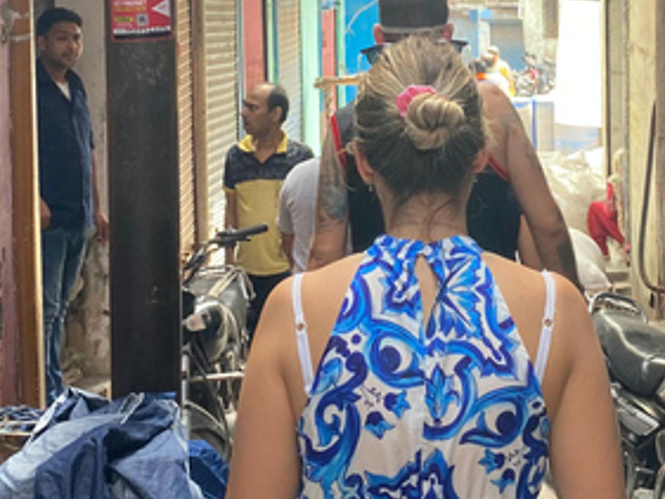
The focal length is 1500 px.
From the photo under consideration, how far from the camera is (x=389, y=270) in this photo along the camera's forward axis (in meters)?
2.21

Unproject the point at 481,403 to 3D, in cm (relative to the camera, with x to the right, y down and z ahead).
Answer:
(21, 22, 216)

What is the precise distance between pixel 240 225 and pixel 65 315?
1.05 meters

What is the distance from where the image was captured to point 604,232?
1030 centimetres

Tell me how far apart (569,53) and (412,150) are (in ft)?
77.6

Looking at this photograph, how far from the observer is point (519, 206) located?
13.3 ft

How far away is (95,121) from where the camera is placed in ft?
28.9

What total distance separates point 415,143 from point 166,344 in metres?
1.70

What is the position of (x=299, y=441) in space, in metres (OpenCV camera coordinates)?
(-0.05, 0.28, 2.25)

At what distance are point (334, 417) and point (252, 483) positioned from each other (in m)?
0.18

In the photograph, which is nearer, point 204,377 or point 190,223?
point 204,377

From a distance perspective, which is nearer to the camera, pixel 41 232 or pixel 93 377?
pixel 41 232

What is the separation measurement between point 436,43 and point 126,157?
125cm

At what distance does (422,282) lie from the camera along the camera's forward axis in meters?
2.21

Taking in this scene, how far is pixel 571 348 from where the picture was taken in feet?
7.27

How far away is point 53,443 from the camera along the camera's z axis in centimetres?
316

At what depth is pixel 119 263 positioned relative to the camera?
377 centimetres

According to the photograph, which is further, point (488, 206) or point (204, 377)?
point (204, 377)

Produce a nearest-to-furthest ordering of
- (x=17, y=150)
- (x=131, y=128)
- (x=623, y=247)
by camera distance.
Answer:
1. (x=131, y=128)
2. (x=17, y=150)
3. (x=623, y=247)

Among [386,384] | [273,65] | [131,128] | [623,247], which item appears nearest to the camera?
[386,384]

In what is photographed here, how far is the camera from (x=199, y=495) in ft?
10.9

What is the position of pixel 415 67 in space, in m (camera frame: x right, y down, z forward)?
(0.14, -0.31, 2.51)

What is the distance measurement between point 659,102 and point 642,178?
3.74 ft
